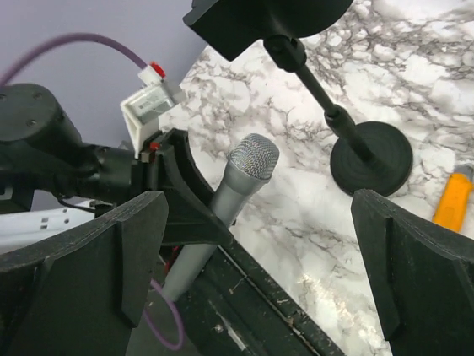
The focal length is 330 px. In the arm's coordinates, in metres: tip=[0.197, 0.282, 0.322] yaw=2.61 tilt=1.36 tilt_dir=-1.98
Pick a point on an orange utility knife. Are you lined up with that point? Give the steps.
Orange utility knife: pixel (450, 212)
Spot straight below the gripper: (394, 270)
Offset right in the picture ≈ 0.074 m
Offset up in the picture ≈ 0.054 m
Picture right, in the arm's axes = (cos(yaw), sin(yaw)) = (cos(2.61), sin(2.61)) = (-0.862, 0.507)
Picture up, in the arm's axes = (-sin(yaw), cos(yaw)) = (-0.507, -0.862)
Move = offset right × picture right + offset up × picture up = 0.074 × (-0.862, 0.507) + 0.054 × (-0.507, -0.862) = (-0.091, -0.009) m
Goal = tip + move = (0.197, 0.282) + (-0.091, -0.009) = (0.106, 0.273) m
Distance to move = √((-0.091)² + (-0.009)²) = 0.091 m
Lined up (within 0.02 m)? 0.091 ≥ 0.02, so no
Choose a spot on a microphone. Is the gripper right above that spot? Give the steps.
Microphone: pixel (251, 162)
Spot straight below the gripper: (394, 270)
Offset right in the picture ≈ -0.081 m
Offset up in the picture ≈ 0.085 m
Picture right, in the arm's axes = (cos(yaw), sin(yaw)) = (cos(2.61), sin(2.61)) = (-0.862, 0.507)
Picture up, in the arm's axes = (-sin(yaw), cos(yaw)) = (-0.507, -0.862)
Move = offset right × picture right + offset up × picture up = -0.081 × (-0.862, 0.507) + 0.085 × (-0.507, -0.862) = (0.027, -0.114) m
Goal = tip + move = (0.197, 0.282) + (0.027, -0.114) = (0.224, 0.168) m
Distance to move = √(0.027² + (-0.114)²) = 0.117 m
Lined up (within 0.02 m)? 0.117 ≥ 0.02, so no
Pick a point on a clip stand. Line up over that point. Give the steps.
Clip stand: pixel (372, 153)
Spot straight below the gripper: (394, 270)
Offset right in the picture ≈ 0.001 m
Offset up in the picture ≈ 0.143 m
Picture right, in the arm's axes = (cos(yaw), sin(yaw)) = (cos(2.61), sin(2.61)) = (-0.862, 0.507)
Picture up, in the arm's axes = (-sin(yaw), cos(yaw)) = (-0.507, -0.862)
Move = offset right × picture right + offset up × picture up = 0.001 × (-0.862, 0.507) + 0.143 × (-0.507, -0.862) = (-0.073, -0.123) m
Goal = tip + move = (0.197, 0.282) + (-0.073, -0.123) = (0.124, 0.159) m
Distance to move = √((-0.073)² + (-0.123)²) = 0.143 m
Already lined up (within 0.02 m)? 0.143 ≥ 0.02, so no
